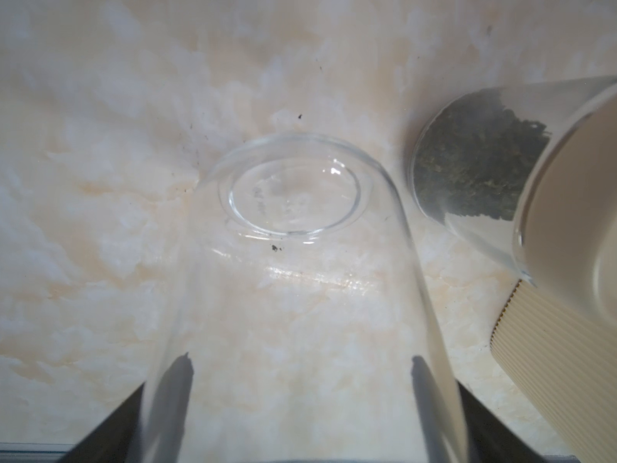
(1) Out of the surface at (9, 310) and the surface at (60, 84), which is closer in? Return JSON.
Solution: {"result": "surface at (60, 84)"}
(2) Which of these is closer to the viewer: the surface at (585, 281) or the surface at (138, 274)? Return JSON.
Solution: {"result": "surface at (585, 281)"}
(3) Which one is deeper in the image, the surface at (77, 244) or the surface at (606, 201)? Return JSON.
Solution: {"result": "surface at (77, 244)"}
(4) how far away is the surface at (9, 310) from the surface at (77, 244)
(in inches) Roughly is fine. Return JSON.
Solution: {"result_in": 3}
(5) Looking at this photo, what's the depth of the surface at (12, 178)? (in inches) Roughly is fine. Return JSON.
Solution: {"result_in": 6}
